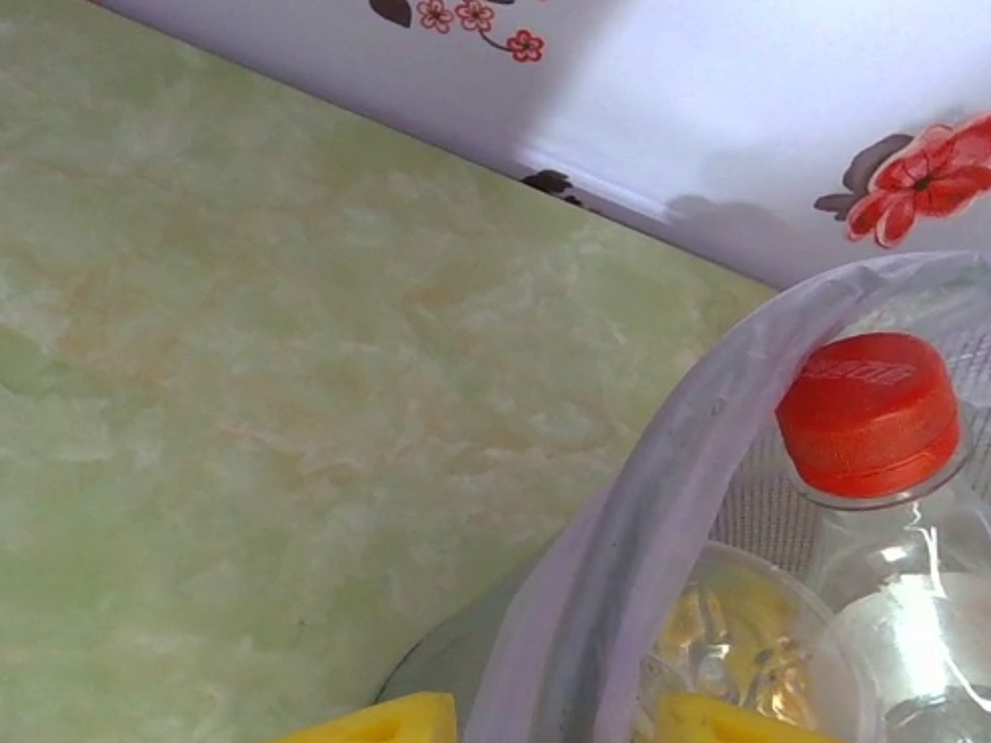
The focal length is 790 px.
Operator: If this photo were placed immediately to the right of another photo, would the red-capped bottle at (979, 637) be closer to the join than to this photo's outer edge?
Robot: no
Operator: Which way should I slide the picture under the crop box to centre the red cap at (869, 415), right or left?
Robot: left
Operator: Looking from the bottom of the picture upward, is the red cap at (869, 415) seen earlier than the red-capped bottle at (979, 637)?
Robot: no
